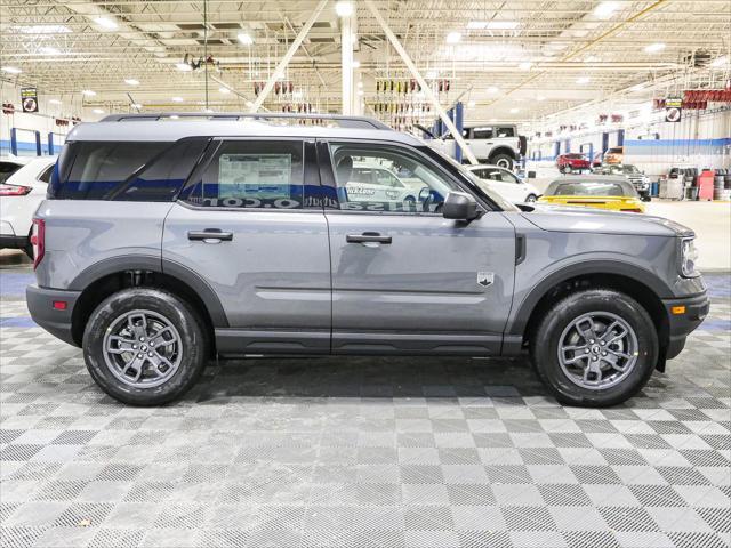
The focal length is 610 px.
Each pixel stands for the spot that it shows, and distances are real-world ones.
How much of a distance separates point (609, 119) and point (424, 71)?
17.3 m

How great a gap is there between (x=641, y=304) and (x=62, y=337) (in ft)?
12.2

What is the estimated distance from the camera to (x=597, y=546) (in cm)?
239

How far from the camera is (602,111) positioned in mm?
39719

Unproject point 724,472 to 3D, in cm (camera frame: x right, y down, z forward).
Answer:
(178, 98, 301)

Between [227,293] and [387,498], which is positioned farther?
[227,293]

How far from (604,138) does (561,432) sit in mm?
43924

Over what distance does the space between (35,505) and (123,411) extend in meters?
1.11

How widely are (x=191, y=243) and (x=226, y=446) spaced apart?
1.24 m

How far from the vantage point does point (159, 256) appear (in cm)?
371

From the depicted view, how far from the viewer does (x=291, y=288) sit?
3.72 m

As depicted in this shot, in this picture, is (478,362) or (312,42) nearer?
(478,362)

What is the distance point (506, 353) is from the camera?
3.82 metres

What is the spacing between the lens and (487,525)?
2525 millimetres

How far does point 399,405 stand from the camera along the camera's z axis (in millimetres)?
3879

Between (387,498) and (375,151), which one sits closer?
(387,498)

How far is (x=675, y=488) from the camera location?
284 cm

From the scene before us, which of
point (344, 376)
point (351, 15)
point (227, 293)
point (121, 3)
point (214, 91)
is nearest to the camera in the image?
point (227, 293)

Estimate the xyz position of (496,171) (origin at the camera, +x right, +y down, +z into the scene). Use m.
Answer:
(3.89, -3.04, 18.05)

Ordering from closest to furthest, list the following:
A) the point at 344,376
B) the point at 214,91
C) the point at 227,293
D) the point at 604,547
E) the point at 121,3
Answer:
the point at 604,547 → the point at 227,293 → the point at 344,376 → the point at 121,3 → the point at 214,91

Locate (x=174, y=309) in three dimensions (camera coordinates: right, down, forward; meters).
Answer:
(-1.18, 0.22, 3.74)

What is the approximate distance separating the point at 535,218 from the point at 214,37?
20.6m

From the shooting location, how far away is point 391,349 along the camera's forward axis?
380 cm
